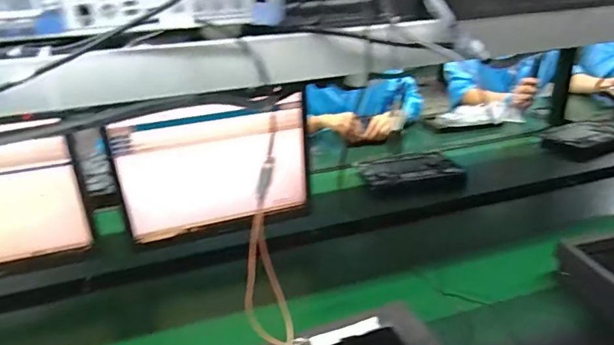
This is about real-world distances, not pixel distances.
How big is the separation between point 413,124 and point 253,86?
1163 mm

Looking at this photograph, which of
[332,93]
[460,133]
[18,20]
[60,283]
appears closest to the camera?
[18,20]

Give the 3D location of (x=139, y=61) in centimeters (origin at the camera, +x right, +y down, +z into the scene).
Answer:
(-17.0, -11.3, 45.8)

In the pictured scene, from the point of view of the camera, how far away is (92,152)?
2.468 feet

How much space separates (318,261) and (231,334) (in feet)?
1.009

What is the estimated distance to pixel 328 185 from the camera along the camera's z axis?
125.7cm

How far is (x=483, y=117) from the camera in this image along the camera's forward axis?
1.503 m

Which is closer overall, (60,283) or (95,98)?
(95,98)

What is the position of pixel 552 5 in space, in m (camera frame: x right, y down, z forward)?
(0.277, -0.188, 0.509)

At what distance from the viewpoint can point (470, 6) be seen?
490 mm

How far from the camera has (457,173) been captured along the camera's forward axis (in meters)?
1.118

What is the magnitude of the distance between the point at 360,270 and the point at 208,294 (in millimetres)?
344

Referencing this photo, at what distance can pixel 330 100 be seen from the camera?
1700 mm

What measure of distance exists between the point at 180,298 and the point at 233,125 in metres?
0.351

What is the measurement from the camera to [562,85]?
144.3cm

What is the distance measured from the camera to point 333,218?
0.998m

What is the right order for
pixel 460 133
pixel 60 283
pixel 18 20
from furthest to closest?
pixel 460 133, pixel 60 283, pixel 18 20

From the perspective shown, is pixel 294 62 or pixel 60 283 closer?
pixel 294 62

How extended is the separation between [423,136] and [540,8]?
104.5 cm

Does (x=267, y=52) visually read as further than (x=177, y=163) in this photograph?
No

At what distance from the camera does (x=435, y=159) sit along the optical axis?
1238 mm

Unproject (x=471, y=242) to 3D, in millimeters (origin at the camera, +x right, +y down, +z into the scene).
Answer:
(390, 166, 1069)

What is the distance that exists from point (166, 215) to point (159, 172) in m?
0.088
